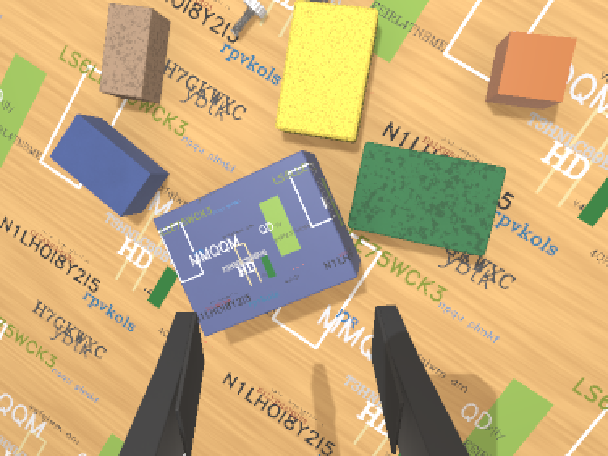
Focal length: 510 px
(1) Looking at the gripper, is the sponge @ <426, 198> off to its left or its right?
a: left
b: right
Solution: b: right
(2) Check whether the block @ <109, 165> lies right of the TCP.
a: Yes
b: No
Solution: b: No
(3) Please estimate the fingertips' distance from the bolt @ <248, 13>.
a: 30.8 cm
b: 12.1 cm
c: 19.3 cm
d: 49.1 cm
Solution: a: 30.8 cm
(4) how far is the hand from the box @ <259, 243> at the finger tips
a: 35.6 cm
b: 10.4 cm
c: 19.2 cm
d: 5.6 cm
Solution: c: 19.2 cm
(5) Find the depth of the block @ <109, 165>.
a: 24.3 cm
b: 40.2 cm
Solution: b: 40.2 cm
